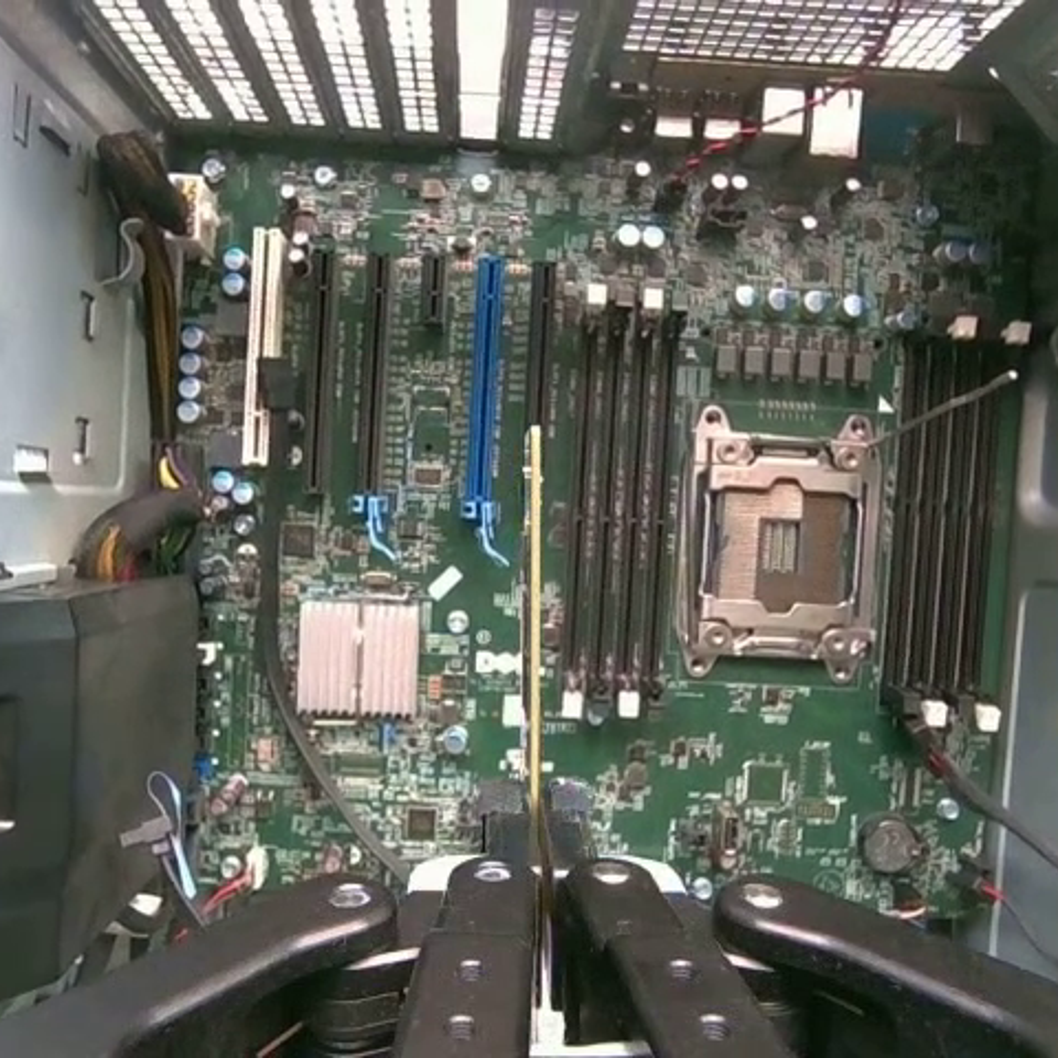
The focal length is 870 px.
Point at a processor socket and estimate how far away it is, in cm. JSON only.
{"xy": [779, 512], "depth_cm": 32.9}
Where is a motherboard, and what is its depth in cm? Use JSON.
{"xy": [708, 331], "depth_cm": 32.8}
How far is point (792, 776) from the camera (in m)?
0.336
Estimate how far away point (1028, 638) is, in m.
0.324
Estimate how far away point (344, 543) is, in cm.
32.9
